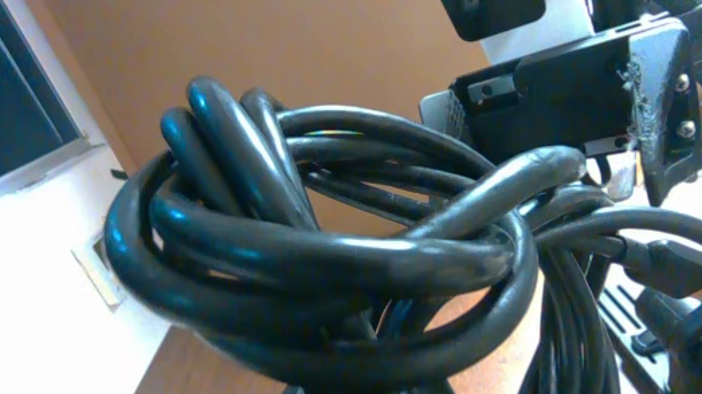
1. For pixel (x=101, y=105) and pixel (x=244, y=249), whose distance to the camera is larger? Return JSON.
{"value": "pixel (x=101, y=105)"}
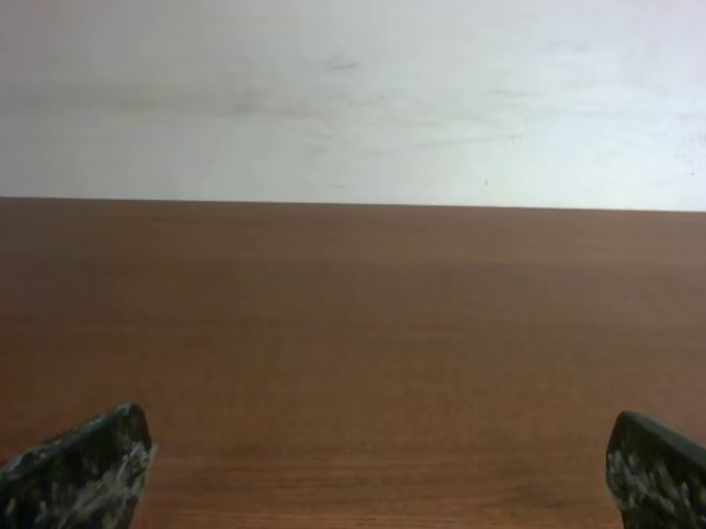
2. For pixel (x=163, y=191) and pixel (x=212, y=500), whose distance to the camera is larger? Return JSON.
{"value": "pixel (x=163, y=191)"}
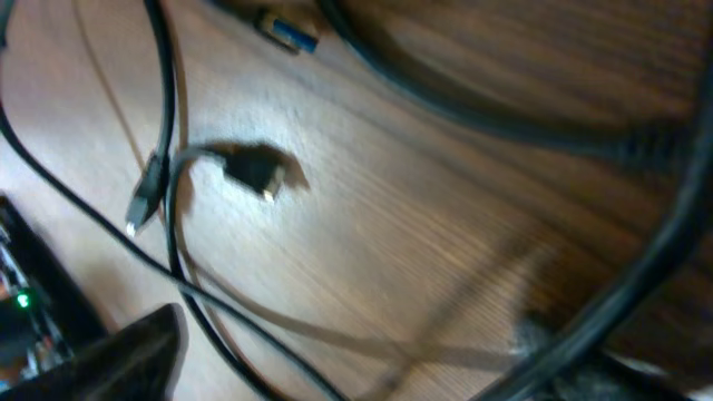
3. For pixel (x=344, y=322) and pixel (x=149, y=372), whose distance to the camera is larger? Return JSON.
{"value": "pixel (x=344, y=322)"}
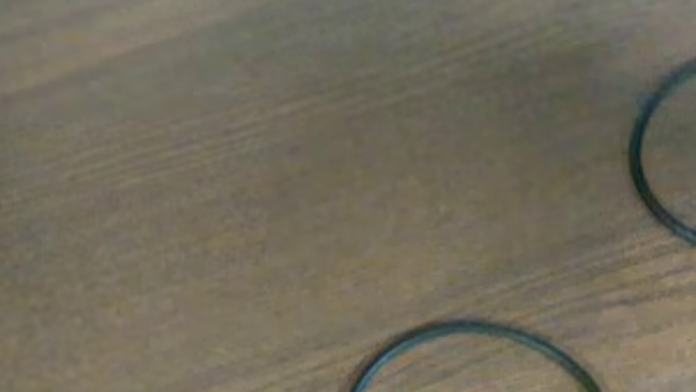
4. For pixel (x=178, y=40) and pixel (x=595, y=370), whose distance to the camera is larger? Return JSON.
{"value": "pixel (x=178, y=40)"}
